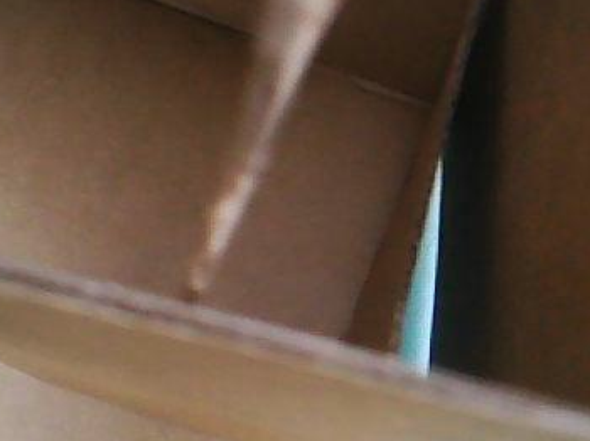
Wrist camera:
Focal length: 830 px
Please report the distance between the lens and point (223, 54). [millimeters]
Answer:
Its depth is about 255 millimeters.
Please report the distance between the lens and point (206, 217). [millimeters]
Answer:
Its depth is about 241 millimeters.
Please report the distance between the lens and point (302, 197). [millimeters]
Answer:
Its depth is about 243 millimeters.
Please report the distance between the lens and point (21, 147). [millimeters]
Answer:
Its depth is about 245 millimeters.
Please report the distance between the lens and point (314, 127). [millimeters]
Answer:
Its depth is about 249 millimeters.
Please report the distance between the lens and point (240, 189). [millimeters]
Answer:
Its depth is about 243 millimeters.
